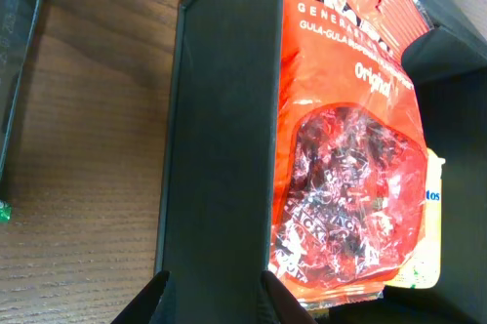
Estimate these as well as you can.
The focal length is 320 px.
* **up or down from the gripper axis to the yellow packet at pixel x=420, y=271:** Down
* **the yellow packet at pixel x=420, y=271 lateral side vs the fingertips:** Right
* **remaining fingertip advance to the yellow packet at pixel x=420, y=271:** 0.079 m
